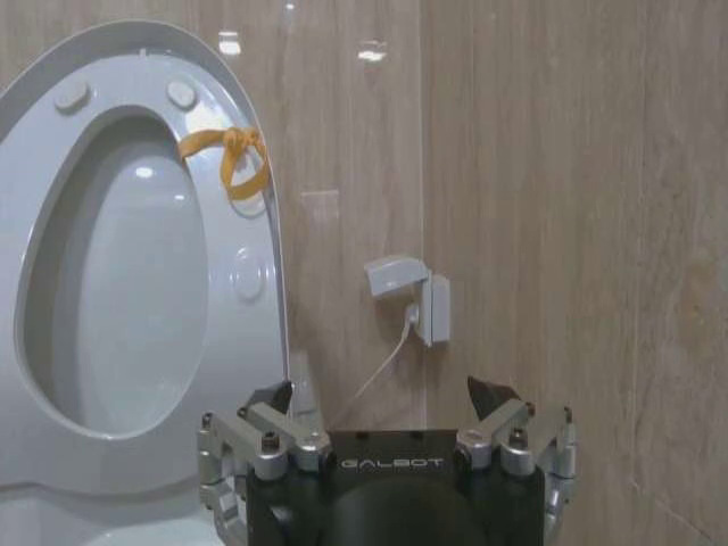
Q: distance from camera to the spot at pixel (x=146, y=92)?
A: 44.2 cm
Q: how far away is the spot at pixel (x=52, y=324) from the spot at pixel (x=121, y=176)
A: 15.0 cm
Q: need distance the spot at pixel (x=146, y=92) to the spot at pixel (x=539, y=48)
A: 49.1 cm
